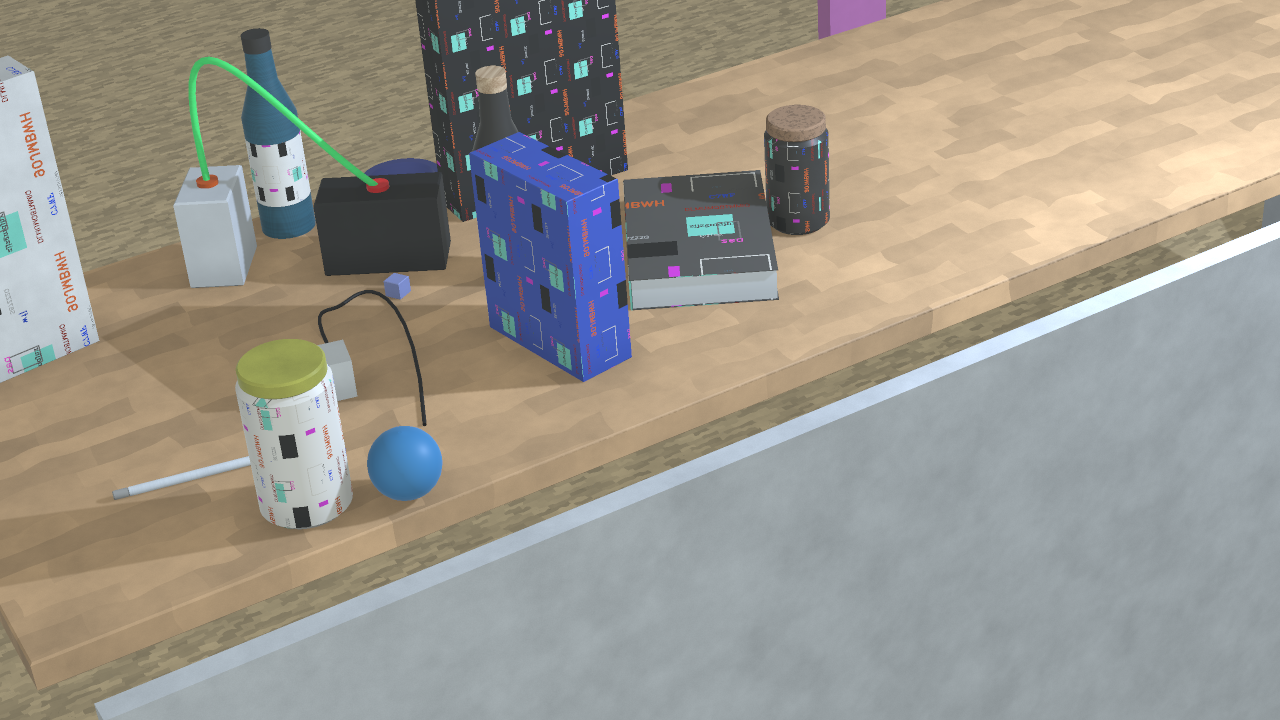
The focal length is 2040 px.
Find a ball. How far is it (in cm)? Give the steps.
Pixel: (404, 463)
Opposite edges: (367, 463), (442, 463)
Span in pixels = 442 − 367 = 75 px
Physical span ≈ 6.5 cm
Depth = focal length × physical span ÷ span in pixels = 2040 × 6.5 ÷ 75 = 176.8 cm
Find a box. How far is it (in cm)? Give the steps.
Pixel: (552, 254)
Opposite edges: (540, 142), (568, 372)
Span in pixels = √((568 − 540)² + (372 − 142)²) = 232 px
Physical span ≈ 22.2 cm
Depth = focal length × physical span ÷ span in pixels = 2040 × 22.2 ÷ 232 = 195.2 cm
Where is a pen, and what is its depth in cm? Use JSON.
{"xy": [181, 478], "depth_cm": 186.0}
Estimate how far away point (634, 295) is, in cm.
206.6
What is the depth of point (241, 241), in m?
2.164
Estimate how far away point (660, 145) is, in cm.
238.6
